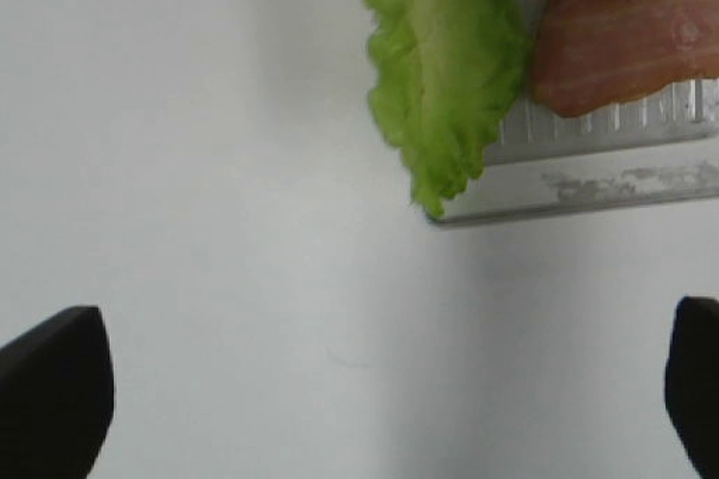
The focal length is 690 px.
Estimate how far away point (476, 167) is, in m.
0.25
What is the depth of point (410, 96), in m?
0.25
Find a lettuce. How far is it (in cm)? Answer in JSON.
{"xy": [445, 45], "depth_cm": 24.8}
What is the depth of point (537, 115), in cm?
27.3
